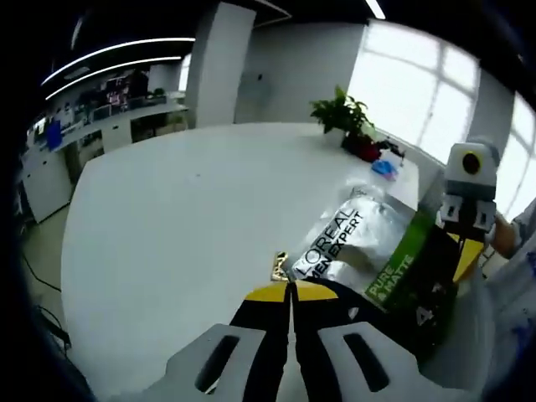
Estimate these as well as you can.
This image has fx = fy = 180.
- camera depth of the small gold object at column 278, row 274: 281 mm.
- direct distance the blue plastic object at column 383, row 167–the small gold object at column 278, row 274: 782 mm.
